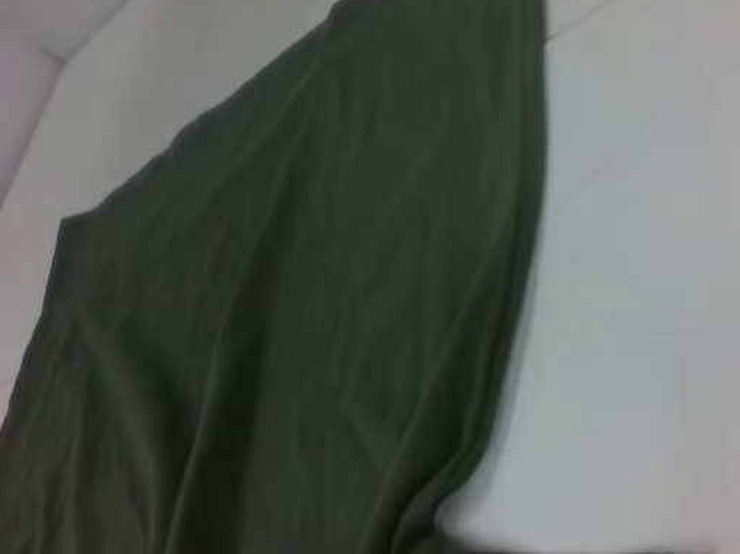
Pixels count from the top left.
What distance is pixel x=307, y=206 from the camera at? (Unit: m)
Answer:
About 0.522 m
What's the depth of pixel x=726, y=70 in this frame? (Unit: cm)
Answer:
About 33.9 cm
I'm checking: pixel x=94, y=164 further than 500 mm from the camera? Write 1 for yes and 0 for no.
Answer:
1
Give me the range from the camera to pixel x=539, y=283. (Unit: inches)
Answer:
About 13.8 in
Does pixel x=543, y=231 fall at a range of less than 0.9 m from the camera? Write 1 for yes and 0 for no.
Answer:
1
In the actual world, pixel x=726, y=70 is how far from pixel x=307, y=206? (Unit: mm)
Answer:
About 254 mm
